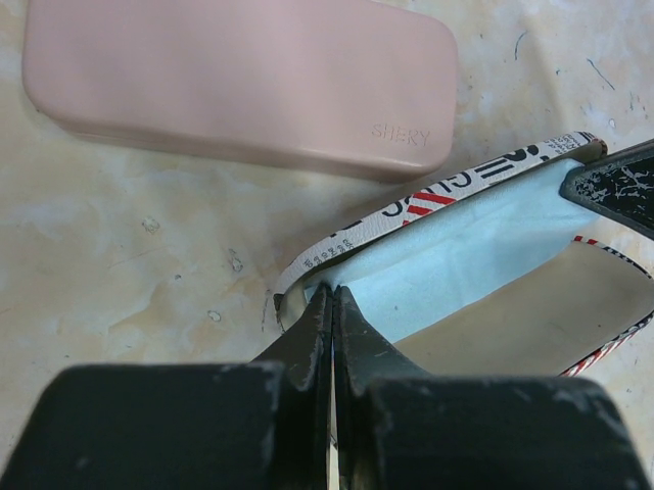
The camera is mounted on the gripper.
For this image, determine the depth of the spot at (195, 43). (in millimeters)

About 145 mm

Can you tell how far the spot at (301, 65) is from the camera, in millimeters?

About 154 mm

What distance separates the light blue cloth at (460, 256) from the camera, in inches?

About 7.0 in

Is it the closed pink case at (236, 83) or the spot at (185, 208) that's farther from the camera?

The spot at (185, 208)

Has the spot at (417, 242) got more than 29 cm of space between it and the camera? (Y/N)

N

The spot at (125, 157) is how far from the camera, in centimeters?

About 16.6 cm

